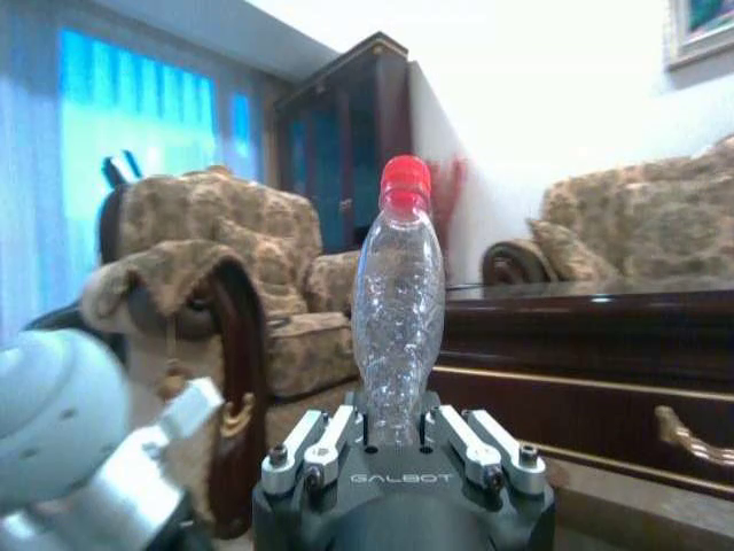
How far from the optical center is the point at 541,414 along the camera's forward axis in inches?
24.67

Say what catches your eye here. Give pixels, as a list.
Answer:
- bottle (399, 333)

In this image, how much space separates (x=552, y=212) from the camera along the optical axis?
221.2cm

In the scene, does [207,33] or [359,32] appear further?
[359,32]

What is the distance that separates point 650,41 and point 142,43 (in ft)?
12.236

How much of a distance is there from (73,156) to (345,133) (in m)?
2.100

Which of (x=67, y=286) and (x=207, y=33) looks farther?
(x=207, y=33)

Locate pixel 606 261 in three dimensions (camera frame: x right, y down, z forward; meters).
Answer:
(1.167, -0.077, 1.834)

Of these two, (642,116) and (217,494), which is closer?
(217,494)

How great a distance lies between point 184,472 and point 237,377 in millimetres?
282

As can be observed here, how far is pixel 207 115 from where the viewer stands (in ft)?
11.526

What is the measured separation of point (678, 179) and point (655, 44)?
0.733 meters

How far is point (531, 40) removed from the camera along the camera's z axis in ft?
8.457

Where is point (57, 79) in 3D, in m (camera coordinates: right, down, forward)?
(-2.316, -1.117, 2.719)

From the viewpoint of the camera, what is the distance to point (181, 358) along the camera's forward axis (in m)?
1.019

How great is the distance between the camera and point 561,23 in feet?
8.021

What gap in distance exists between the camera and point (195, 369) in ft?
3.489

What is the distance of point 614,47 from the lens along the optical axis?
224.3 centimetres
